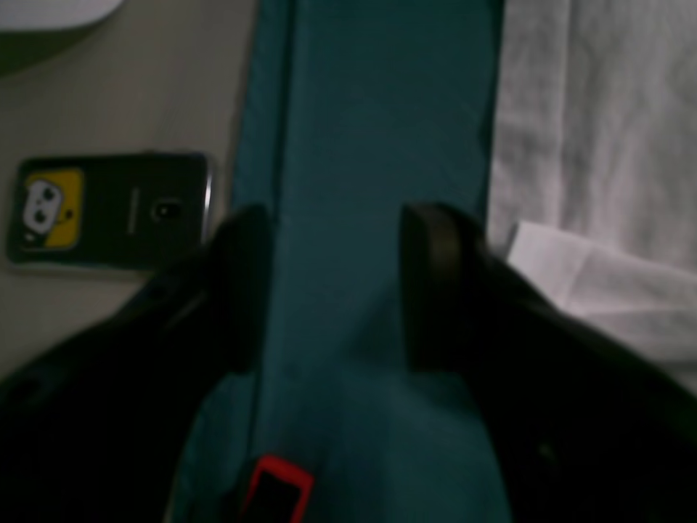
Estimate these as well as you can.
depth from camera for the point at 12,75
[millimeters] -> 306 mm from the camera.
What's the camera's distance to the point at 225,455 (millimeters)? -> The point at 225,455 sits about 205 mm away.
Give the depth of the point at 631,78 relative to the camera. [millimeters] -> I'd estimate 174 mm.
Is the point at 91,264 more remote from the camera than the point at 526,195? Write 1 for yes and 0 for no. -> 1
